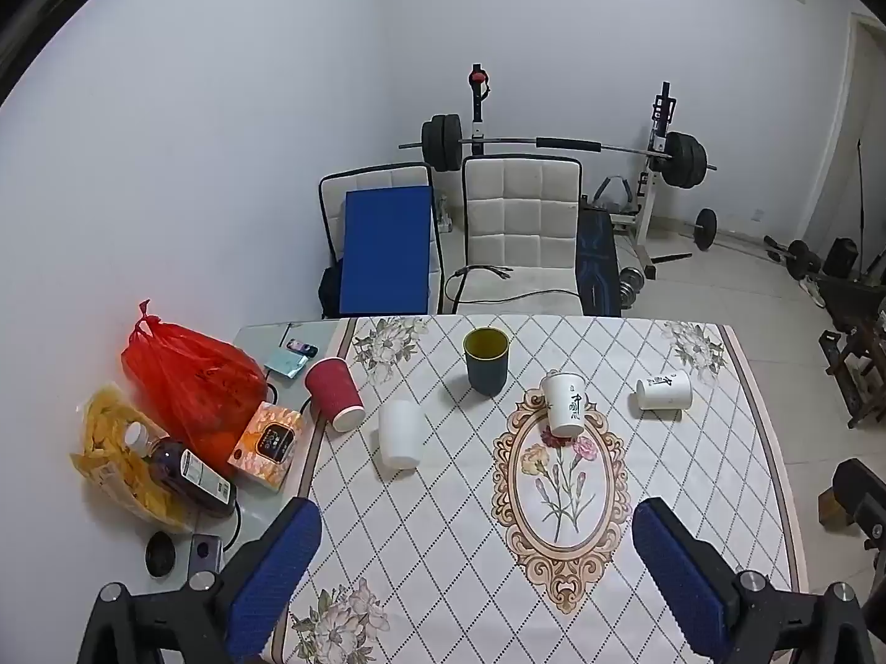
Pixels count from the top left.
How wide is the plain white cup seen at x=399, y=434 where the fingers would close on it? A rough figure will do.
~7 cm
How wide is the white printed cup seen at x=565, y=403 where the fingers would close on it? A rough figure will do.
~6 cm
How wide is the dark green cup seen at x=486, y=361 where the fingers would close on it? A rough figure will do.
~7 cm
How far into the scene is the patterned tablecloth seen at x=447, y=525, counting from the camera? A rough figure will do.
~53 cm
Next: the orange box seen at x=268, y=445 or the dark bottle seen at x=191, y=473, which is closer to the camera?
the dark bottle
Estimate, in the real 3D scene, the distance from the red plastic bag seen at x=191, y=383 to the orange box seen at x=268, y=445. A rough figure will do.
~18 cm
